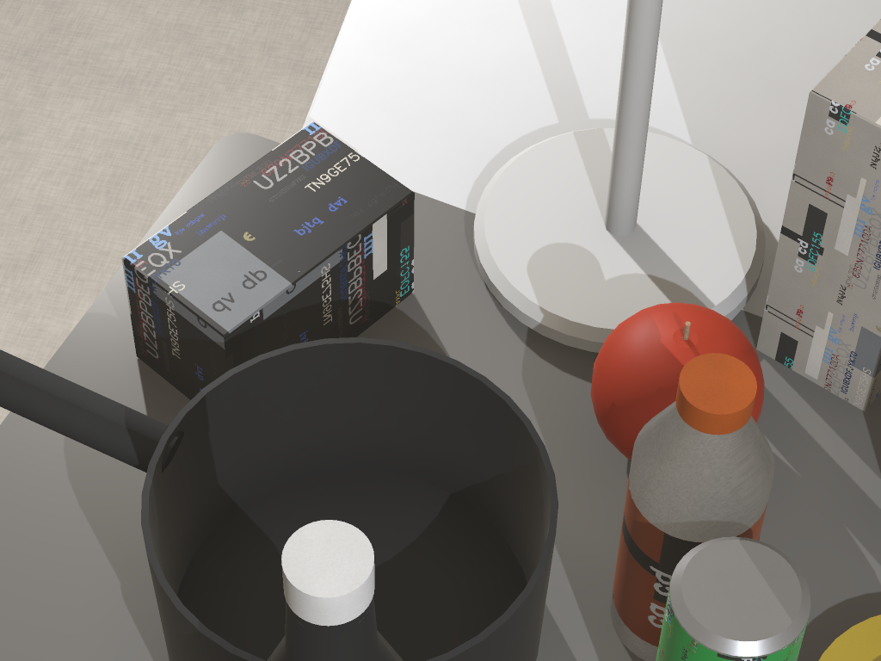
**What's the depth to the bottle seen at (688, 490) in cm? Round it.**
84 cm

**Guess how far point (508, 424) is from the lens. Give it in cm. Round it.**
91 cm

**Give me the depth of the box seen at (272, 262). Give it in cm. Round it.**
98 cm

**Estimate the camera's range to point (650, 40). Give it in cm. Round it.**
97 cm

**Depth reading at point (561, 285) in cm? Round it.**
105 cm

